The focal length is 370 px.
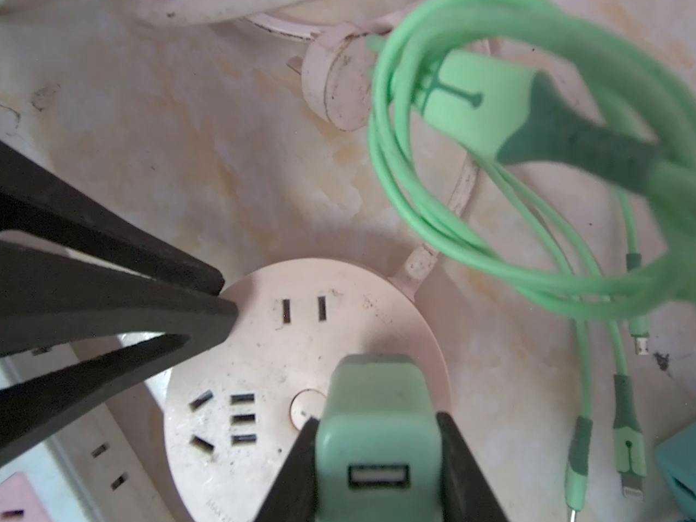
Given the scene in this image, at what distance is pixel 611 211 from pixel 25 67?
0.892 feet

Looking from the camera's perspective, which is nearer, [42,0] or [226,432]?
[226,432]

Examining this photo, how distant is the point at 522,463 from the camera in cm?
15.6

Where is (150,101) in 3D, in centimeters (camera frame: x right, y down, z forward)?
(-8.8, -6.8, 16.8)

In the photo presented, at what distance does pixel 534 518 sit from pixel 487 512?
12.1cm

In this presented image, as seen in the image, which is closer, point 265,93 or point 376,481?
point 376,481

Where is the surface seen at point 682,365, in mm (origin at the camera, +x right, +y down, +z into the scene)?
(145, 42, 152)

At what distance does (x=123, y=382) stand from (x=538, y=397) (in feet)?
0.502

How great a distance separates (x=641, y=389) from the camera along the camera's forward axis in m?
0.153

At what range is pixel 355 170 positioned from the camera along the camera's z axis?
0.162 m

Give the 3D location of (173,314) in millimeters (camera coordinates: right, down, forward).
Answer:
(-47, 13, 107)

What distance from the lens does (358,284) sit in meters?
0.133

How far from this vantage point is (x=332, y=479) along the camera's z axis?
77mm

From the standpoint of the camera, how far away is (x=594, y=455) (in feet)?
0.506

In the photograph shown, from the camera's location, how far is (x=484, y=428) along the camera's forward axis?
15.7 cm

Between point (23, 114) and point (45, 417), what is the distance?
0.454 ft

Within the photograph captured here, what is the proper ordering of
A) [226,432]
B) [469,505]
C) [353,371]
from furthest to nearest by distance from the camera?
[226,432] → [353,371] → [469,505]

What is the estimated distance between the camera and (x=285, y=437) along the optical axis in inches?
5.31

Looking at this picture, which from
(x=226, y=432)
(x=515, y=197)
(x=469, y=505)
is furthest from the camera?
(x=515, y=197)

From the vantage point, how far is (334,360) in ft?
0.438

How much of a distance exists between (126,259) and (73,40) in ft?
0.408

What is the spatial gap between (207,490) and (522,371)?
12.7cm
